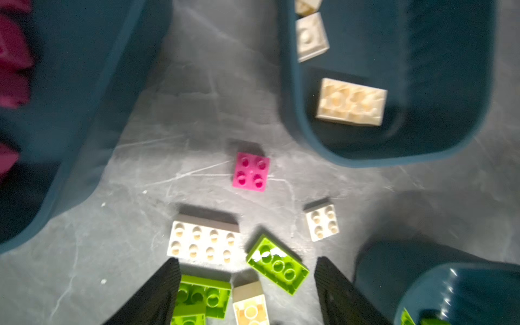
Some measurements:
If objects were handed over in order from the top of the image to the bottom, which of the small pink lego at column 252, row 169 or the lime oblong brick at column 268, row 259 would be handed over last? -> the lime oblong brick
With a gradient filter shading the upper part of the frame, which of the lime oblong brick at column 268, row 259 or the small pink lego at column 252, row 169 receives heavier shading? -> the small pink lego
